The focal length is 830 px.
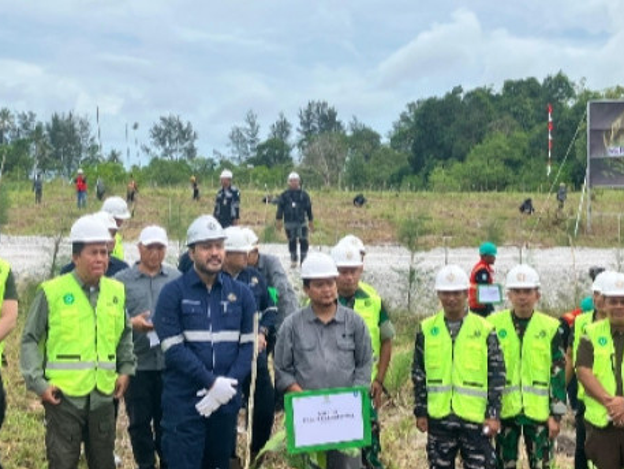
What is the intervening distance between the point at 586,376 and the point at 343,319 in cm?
150

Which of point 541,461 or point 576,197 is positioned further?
point 576,197

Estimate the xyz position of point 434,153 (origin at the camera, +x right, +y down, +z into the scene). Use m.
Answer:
(7.13, -4.68, 48.26)

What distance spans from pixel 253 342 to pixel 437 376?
110cm

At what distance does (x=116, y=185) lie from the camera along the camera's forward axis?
31.7 metres

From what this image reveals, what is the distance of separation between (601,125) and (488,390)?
14.1 metres

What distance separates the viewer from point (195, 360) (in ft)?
13.8

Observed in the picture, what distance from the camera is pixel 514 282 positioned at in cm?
510

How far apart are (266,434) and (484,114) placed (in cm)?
4411

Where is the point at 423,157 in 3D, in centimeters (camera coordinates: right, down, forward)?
(657, -449, 4876)

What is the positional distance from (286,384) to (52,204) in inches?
898

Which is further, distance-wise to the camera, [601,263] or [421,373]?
[601,263]

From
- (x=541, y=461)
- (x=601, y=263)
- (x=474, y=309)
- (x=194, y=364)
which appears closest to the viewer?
(x=194, y=364)

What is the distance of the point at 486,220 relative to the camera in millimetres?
22347

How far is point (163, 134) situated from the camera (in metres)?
76.1

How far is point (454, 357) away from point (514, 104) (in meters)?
47.8

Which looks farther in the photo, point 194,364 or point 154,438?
point 154,438

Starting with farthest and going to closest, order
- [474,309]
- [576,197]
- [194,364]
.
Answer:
1. [576,197]
2. [474,309]
3. [194,364]

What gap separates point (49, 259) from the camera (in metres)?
13.7

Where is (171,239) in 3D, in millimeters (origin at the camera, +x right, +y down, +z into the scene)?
(-2749, 107, 16215)

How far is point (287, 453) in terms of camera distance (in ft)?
11.8

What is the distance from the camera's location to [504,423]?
16.5ft

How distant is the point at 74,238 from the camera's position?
430 centimetres
